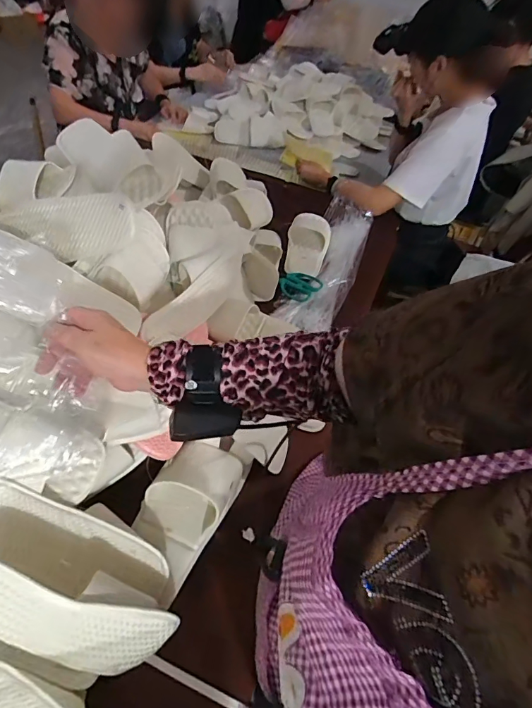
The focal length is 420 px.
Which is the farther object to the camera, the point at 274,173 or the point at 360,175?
the point at 360,175

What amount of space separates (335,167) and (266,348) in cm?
136.4

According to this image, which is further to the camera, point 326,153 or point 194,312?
point 326,153

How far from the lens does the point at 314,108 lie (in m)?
1.638

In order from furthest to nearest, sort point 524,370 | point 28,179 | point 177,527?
point 28,179 → point 177,527 → point 524,370

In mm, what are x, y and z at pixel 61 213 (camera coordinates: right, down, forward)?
(-317, -219, 615)

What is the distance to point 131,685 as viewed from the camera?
481 millimetres

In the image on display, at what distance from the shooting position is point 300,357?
0.424 meters

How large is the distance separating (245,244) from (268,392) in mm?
494

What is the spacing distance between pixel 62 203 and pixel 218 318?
1.084 ft

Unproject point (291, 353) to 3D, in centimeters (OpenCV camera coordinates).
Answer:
(2.5, -0.3, 42.6)

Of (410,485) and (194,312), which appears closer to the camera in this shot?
(410,485)

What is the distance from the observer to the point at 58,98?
1.386m

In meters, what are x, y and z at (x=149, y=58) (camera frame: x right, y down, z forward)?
(-0.546, -1.396, 1.830)

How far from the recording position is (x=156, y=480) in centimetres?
57.3

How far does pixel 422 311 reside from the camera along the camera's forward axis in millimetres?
285

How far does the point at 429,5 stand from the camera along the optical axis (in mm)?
959

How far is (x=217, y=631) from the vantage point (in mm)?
535

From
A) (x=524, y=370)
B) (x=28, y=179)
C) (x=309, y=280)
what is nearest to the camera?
(x=524, y=370)

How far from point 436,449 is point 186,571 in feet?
1.393

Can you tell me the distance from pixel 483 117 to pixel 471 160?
103mm

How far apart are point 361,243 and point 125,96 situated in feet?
4.356

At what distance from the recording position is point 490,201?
66.97 inches
